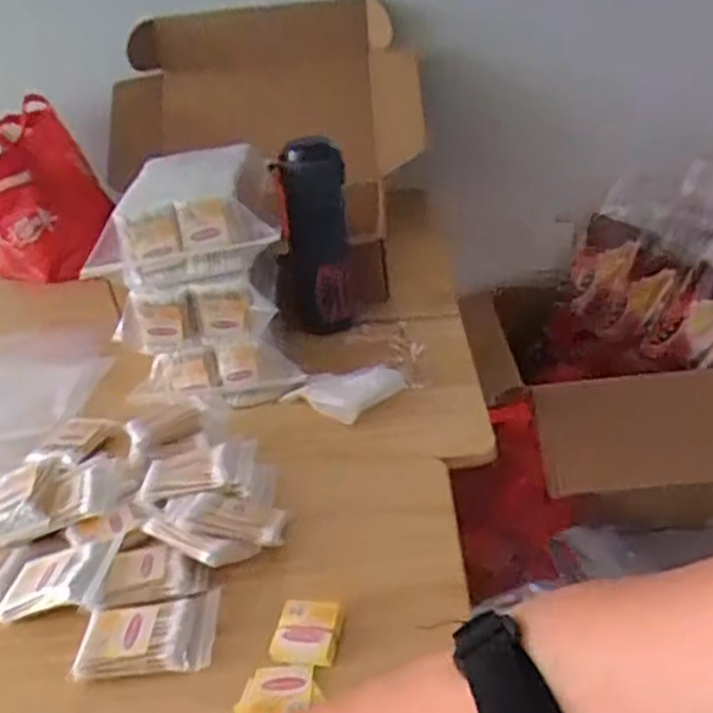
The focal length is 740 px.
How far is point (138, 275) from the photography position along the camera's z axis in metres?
0.706

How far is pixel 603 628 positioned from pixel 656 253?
41.03 inches

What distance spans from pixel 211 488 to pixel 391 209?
2.692ft

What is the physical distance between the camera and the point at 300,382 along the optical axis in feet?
2.485

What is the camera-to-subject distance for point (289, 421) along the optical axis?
2.467 ft

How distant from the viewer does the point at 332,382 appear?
752mm

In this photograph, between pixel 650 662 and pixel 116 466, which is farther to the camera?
pixel 116 466

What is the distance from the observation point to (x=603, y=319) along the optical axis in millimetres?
1229

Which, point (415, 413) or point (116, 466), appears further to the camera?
point (415, 413)

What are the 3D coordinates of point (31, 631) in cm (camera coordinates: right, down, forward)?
(-24.1, 20.4, 55.2)

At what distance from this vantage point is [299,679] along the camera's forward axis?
1.601 feet

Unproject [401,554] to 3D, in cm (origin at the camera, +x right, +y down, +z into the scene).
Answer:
(3.5, 15.5, 58.0)

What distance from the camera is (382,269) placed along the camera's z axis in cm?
93.4

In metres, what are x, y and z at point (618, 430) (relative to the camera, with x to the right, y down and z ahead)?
(0.408, 0.115, 1.157)

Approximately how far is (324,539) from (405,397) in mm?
203

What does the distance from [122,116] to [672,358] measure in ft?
3.118

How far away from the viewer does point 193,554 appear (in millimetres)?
563

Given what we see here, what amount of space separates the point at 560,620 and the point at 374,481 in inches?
15.09

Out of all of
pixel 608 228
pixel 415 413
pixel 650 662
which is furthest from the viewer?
pixel 608 228

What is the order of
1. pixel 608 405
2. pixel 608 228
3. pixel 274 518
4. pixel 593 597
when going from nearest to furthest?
pixel 593 597 < pixel 274 518 < pixel 608 405 < pixel 608 228

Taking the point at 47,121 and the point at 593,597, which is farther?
the point at 47,121

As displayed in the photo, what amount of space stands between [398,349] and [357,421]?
0.458ft

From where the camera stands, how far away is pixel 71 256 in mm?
1102
